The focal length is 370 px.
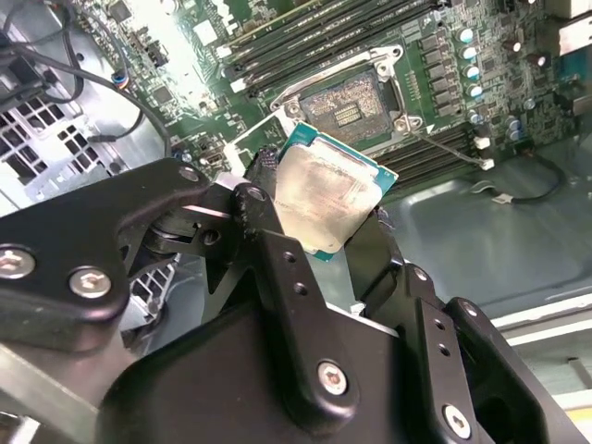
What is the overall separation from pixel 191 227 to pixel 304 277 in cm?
3.8

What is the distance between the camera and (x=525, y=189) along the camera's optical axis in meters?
0.272

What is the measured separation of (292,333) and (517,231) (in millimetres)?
239

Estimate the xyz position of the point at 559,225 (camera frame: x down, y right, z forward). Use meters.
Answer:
(0.003, 0.173, 0.237)

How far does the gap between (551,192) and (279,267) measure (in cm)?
25.5

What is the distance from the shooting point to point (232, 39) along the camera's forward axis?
253 millimetres

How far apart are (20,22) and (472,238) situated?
0.349 metres

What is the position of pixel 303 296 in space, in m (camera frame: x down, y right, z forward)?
(0.016, 0.002, 0.077)

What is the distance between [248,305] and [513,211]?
0.831 ft

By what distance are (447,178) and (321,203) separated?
0.678ft

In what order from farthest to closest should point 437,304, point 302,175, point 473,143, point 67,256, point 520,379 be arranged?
point 473,143 → point 302,175 → point 437,304 → point 520,379 → point 67,256

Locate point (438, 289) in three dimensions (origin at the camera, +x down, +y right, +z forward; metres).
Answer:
(0.045, 0.094, 0.238)

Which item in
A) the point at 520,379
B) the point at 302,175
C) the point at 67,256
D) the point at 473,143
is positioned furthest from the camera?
the point at 473,143

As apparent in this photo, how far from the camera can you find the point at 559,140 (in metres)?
0.291

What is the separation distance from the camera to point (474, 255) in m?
0.249

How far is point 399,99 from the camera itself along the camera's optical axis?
27.3 centimetres

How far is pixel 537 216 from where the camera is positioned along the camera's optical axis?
251 mm

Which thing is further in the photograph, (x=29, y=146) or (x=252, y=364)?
(x=29, y=146)

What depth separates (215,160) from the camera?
0.303 meters

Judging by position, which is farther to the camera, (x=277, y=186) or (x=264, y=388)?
(x=277, y=186)

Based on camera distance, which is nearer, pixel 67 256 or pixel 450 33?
pixel 67 256

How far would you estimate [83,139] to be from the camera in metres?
0.302

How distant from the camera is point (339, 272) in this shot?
293 mm
